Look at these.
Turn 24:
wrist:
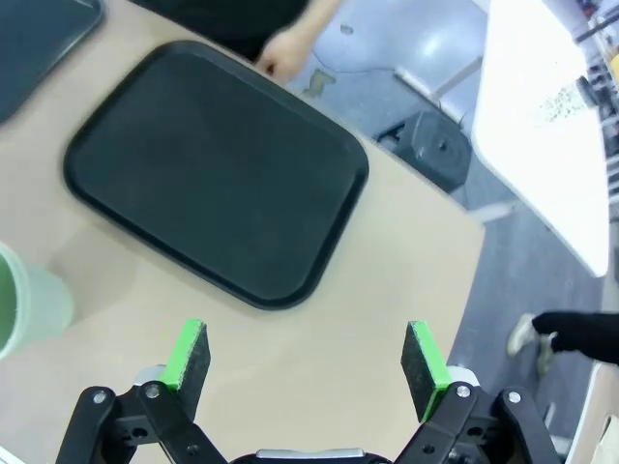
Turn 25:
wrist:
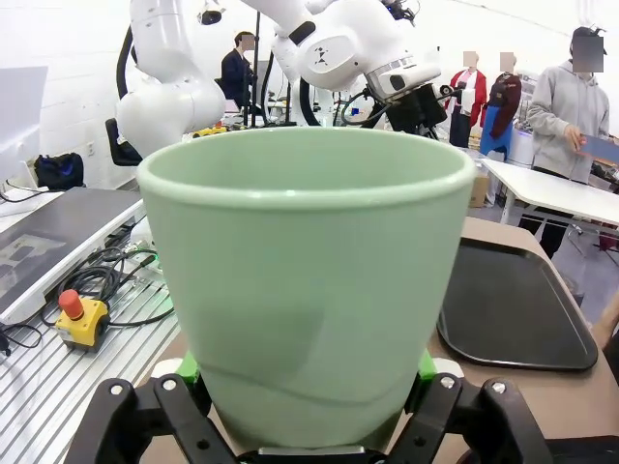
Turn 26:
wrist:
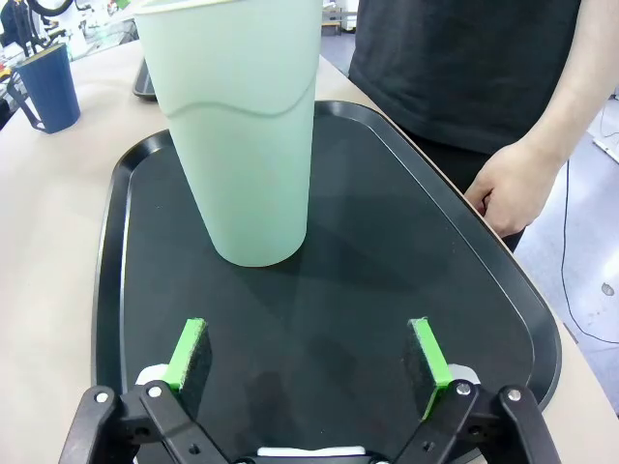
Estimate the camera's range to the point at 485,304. 20.0 centimeters
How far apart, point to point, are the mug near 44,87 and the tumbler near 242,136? 40.5 centimeters
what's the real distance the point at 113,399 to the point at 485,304 20.5 centimeters
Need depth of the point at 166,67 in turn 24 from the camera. 40.4 centimeters
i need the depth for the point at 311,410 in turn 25 7.9 centimeters
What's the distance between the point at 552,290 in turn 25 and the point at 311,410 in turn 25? 62.6 centimeters
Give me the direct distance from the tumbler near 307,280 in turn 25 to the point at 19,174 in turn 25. 128.2 centimeters
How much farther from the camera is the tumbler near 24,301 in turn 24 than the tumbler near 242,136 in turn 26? 2.7 centimeters
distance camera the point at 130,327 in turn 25 57.7 centimeters
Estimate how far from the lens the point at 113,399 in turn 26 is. 8.0 centimeters
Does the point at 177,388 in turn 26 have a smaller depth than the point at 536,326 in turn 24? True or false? true
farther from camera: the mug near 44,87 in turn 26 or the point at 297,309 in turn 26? the mug near 44,87 in turn 26
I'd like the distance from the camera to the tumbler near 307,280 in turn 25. 6.0 centimeters
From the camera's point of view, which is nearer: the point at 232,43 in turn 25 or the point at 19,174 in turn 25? the point at 19,174 in turn 25
